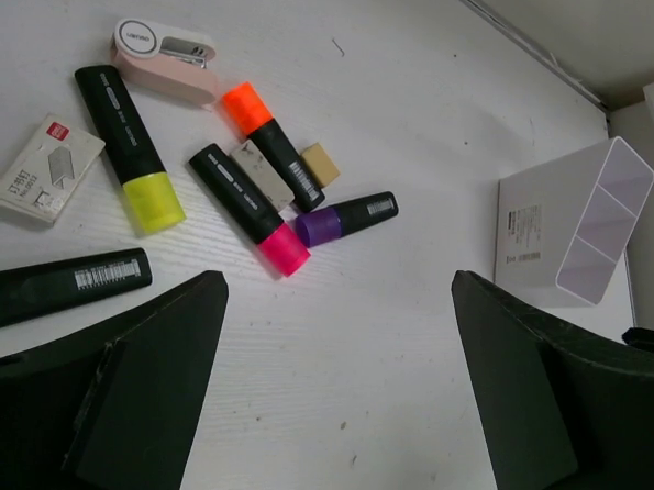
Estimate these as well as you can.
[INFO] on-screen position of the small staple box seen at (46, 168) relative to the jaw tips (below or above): Above
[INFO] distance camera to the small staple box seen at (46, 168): 0.226 m
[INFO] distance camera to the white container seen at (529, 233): 0.456 m
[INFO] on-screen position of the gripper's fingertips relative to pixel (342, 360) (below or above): Above
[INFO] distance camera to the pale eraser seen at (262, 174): 0.309 m
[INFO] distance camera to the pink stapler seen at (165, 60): 0.268 m
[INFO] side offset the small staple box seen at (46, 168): Left: 0.158 m
